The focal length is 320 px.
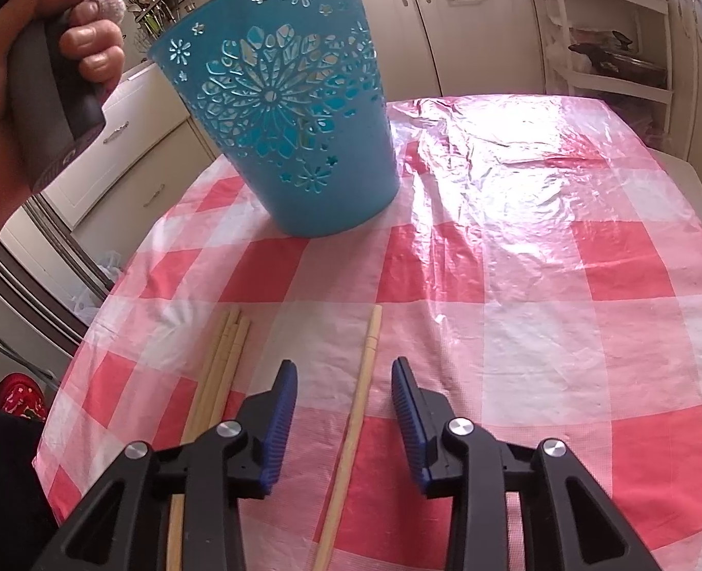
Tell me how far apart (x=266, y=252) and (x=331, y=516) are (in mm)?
171

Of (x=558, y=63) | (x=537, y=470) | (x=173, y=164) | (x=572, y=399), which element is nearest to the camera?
(x=537, y=470)

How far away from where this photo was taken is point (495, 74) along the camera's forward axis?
2.534ft

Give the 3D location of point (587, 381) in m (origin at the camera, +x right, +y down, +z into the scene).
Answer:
(0.095, 0.038, 0.096)

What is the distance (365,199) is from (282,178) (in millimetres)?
53

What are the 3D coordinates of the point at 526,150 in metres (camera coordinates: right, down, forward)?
(0.135, -0.104, 0.199)

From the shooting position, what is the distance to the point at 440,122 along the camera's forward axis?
26.3 cm

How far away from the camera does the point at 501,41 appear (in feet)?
2.19

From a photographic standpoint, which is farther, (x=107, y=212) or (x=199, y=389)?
(x=107, y=212)

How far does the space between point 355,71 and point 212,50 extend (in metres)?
0.07

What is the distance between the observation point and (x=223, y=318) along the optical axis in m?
0.19

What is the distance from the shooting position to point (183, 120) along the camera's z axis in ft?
3.82

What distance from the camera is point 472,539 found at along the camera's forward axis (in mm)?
42

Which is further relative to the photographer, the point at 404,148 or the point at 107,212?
the point at 107,212

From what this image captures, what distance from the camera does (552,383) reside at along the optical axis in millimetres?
102

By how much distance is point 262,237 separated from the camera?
9.05 inches

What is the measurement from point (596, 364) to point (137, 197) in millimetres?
1396

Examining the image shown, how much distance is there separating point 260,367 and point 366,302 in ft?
0.21

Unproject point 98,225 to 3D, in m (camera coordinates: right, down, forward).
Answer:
(-0.921, -0.225, 0.868)

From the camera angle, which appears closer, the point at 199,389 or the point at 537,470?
the point at 537,470

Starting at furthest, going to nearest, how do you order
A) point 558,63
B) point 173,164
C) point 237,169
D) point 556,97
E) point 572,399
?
point 173,164
point 558,63
point 556,97
point 237,169
point 572,399

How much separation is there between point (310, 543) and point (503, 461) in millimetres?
79

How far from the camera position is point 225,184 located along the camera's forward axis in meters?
0.32
